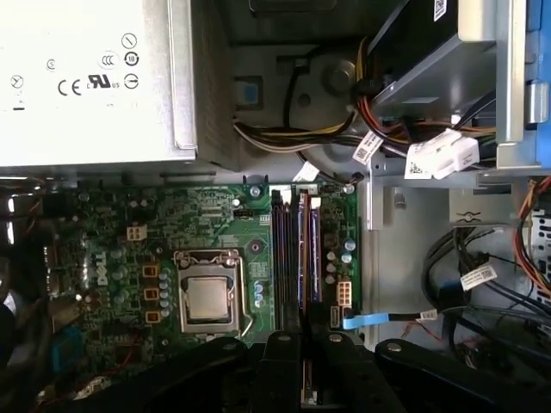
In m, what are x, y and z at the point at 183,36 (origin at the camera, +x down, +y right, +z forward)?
(-0.060, -0.032, 0.116)

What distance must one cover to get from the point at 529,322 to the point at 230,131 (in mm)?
290

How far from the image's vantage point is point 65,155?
0.118 meters

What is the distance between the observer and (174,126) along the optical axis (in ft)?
0.387

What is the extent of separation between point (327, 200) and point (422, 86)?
114 millimetres

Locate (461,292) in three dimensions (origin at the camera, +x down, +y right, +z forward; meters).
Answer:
(0.065, 0.146, 0.265)

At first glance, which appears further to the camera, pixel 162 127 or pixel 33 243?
pixel 33 243

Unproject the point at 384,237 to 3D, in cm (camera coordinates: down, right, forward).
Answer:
(2.3, 9.1, 28.4)

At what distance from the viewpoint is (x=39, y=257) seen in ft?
0.692

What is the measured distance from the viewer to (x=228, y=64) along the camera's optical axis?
245mm

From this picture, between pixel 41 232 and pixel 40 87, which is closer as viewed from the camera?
pixel 40 87

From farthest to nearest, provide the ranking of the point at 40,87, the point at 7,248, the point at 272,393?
the point at 7,248 > the point at 40,87 > the point at 272,393

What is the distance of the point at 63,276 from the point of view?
0.873 ft

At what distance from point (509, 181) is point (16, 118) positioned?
0.266 meters

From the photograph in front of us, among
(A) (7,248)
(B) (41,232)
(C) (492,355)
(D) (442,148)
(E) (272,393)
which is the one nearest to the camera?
(E) (272,393)

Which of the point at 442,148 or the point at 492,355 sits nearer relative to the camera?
the point at 442,148

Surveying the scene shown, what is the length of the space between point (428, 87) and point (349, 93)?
4.00 inches

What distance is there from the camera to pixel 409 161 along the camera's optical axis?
170mm

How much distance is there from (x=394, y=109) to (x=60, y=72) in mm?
191

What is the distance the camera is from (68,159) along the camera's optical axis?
11.9 centimetres

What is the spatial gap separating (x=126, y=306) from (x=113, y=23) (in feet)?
0.713

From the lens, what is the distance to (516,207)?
0.224 metres

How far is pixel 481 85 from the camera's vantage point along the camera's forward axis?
0.171 meters
